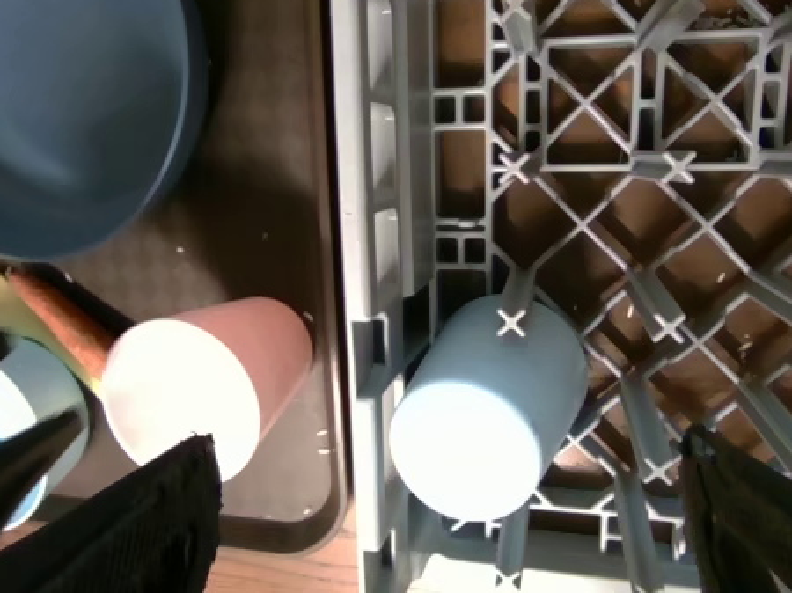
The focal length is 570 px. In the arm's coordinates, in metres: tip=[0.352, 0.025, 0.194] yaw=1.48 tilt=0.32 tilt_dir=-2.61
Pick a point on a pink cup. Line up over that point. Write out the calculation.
Pink cup: pixel (206, 370)
Spot straight below the gripper: (504, 303)
Offset right in the image ≈ -0.122 m
Offset up in the image ≈ -0.030 m
Image right, in the arm's axes = (cos(yaw), sin(yaw)) = (cos(1.48), sin(1.48)) = (0.091, 0.996)
Image up, in the arm's axes = (-sin(yaw), cos(yaw)) = (-0.996, 0.091)
Move = offset right × image right + offset up × image up = -0.122 × (0.091, 0.996) + (-0.030) × (-0.996, 0.091) = (0.019, -0.124) m
Target = tip + move = (0.352, 0.025) + (0.019, -0.124) = (0.371, -0.099) m
Distance to move = √(0.019² + (-0.124)²) = 0.125 m
Lined up before the move (within 0.02 m)? 0.125 ≥ 0.02, so no
